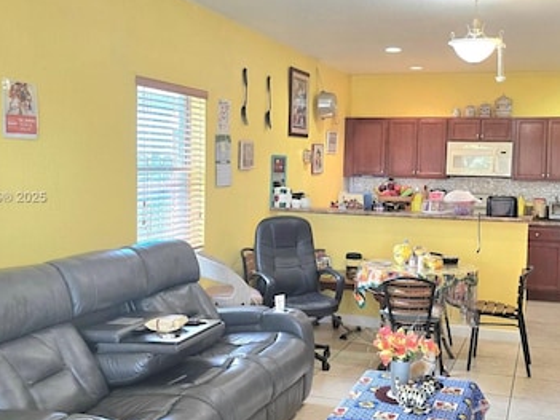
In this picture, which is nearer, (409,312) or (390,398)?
(390,398)

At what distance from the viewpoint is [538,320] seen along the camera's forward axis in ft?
20.7

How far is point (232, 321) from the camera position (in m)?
4.19

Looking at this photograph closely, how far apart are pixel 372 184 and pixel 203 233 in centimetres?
389

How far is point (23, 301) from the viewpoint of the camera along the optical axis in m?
2.94

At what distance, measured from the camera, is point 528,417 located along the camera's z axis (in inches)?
152

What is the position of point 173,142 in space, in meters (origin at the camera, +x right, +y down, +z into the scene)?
(-0.77, -0.49, 4.77)

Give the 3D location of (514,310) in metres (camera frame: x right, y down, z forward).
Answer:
(1.81, 0.78, 4.77)

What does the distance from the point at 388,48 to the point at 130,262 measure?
380cm

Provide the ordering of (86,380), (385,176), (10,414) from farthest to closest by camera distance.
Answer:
(385,176) > (86,380) > (10,414)

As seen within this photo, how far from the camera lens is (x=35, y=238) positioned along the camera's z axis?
350 centimetres

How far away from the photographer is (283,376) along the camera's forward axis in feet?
11.9

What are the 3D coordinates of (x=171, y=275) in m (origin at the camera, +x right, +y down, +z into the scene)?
(-0.65, 0.40, 3.98)

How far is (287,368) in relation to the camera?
3694 mm

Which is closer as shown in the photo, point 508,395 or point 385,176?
point 508,395

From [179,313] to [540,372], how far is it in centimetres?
277

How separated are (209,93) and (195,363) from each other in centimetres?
235

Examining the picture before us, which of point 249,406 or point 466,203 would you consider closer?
point 249,406

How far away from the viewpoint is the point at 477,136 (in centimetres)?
771

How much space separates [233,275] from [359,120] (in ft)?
13.1

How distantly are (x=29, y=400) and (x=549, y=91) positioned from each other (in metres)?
6.70

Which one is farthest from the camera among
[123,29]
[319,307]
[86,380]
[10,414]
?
[319,307]

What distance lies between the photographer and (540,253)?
280 inches
